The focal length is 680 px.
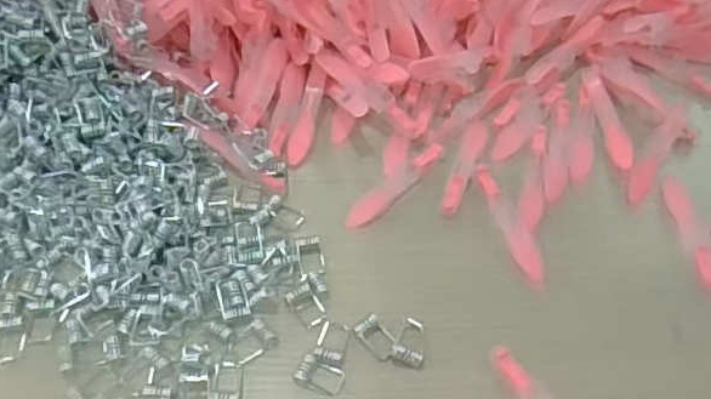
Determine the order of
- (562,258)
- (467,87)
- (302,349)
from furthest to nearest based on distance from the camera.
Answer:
(467,87) → (562,258) → (302,349)

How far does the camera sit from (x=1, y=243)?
357 mm

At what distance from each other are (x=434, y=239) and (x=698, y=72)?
0.728ft

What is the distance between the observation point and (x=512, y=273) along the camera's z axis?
14.43 inches

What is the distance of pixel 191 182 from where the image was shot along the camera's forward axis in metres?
0.392

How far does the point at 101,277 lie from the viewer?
1.128ft

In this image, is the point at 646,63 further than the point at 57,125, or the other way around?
the point at 646,63

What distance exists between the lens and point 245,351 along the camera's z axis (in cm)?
33.1

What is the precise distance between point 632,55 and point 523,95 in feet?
0.305

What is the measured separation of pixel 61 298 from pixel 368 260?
0.159m

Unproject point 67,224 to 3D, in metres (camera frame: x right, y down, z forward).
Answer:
(-0.153, 0.014, 0.363)

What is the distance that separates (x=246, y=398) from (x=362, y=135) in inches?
7.10

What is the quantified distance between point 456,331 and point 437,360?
0.019m

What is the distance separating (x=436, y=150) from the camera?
41.3 centimetres

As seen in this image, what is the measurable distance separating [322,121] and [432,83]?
0.245ft

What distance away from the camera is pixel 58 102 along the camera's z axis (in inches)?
15.57

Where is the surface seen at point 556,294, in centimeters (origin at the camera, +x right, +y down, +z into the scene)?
(10.7, 5.1, 36.0)

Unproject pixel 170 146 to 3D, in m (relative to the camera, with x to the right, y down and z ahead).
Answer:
(-0.107, -0.030, 0.399)

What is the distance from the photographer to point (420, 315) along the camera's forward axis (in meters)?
0.348

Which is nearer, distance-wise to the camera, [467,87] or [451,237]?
[451,237]

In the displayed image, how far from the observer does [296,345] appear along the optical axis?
335 mm

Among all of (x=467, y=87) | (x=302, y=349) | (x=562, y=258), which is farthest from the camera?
(x=467, y=87)

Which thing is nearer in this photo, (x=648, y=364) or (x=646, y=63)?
(x=648, y=364)
